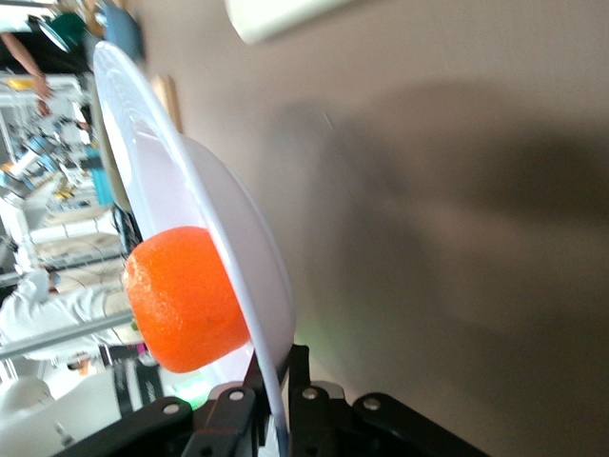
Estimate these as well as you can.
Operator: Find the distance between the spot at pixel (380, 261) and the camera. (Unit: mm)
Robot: 224 millimeters.
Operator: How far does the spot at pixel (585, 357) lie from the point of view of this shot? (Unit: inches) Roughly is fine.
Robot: 5 inches.
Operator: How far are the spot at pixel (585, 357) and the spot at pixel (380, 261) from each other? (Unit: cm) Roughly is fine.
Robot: 11 centimeters.
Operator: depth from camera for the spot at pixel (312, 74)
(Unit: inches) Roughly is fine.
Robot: 10 inches.
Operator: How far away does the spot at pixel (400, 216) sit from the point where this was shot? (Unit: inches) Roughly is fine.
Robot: 8 inches.
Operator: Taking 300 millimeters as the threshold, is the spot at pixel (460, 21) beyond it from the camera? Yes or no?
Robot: No.
